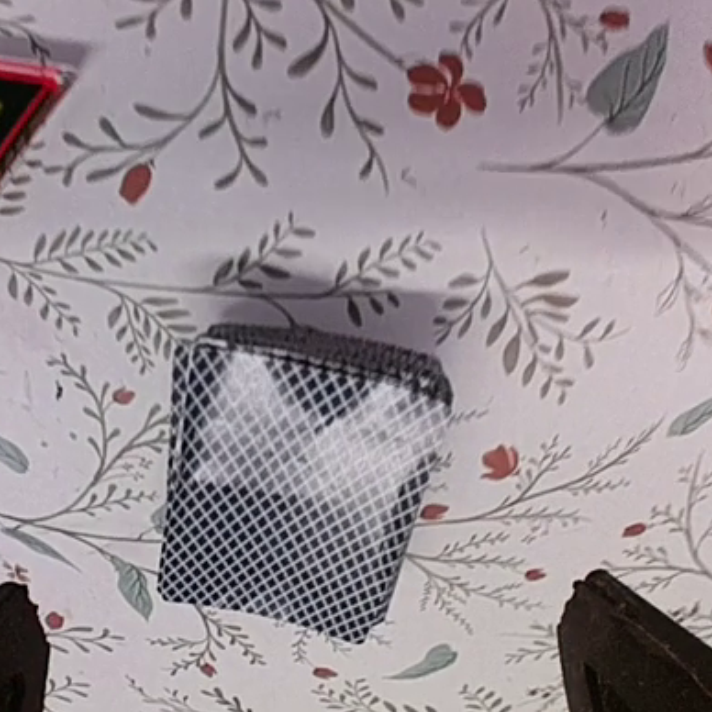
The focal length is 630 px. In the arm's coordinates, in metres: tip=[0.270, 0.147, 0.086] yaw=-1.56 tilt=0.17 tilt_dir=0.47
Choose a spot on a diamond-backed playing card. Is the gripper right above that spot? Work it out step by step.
Diamond-backed playing card: at (311, 432)
Where the gripper would land: (317, 457)
Gap right in the picture: about -0.001 m
Gap up in the picture: about 0.007 m
Picture right, in the arm's axes = (cos(yaw), sin(yaw)) = (cos(-1.56), sin(-1.56)) = (0.011, -1.000)
Picture up, in the arm's axes = (-sin(yaw), cos(yaw)) = (1.000, 0.011)
Move = gap right * picture right + gap up * picture up = -0.001 * (0.011, -1.000) + 0.007 * (1.000, 0.011) = (0.007, 0.001) m
Goal = tip + move = (0.270, 0.147) + (0.007, 0.001) = (0.277, 0.148) m
Length of the move = sqrt(0.007^2 + 0.001^2) = 0.007 m
Lined up (within 0.02 m)? 0.007 < 0.02, so yes
